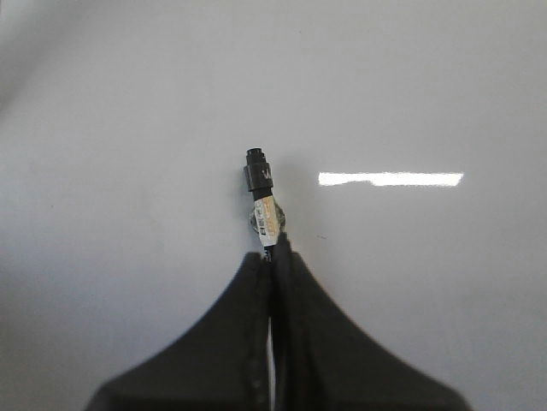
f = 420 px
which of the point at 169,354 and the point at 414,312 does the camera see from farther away point at 414,312
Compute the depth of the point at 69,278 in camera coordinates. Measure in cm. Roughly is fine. 37
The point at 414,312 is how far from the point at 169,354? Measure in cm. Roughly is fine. 32
